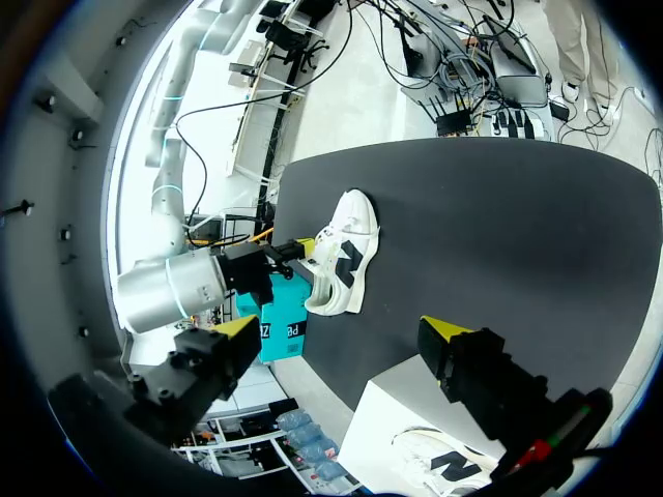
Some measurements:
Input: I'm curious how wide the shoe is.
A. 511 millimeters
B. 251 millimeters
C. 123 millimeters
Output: C. 123 millimeters
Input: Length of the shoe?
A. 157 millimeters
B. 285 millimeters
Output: B. 285 millimeters
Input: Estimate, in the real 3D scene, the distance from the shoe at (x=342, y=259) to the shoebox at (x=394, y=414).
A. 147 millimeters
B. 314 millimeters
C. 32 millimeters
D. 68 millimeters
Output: B. 314 millimeters
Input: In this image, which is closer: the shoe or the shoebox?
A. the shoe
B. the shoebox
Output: B. the shoebox
